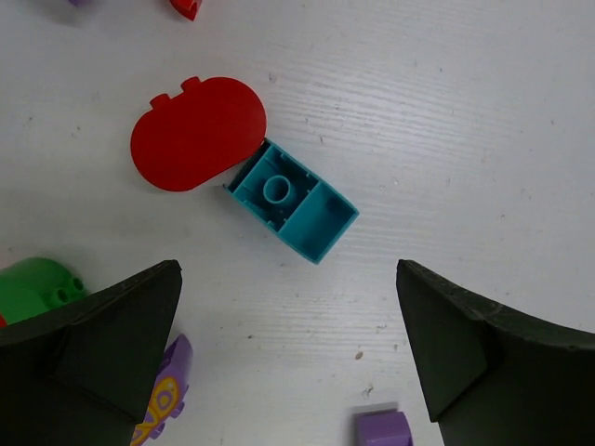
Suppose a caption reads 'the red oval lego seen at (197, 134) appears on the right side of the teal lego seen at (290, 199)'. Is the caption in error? Yes.
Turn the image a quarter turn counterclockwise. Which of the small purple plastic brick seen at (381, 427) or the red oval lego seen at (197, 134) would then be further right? The small purple plastic brick.
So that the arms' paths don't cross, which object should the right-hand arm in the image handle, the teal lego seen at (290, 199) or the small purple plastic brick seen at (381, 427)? The small purple plastic brick.
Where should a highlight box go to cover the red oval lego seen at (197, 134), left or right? Left.
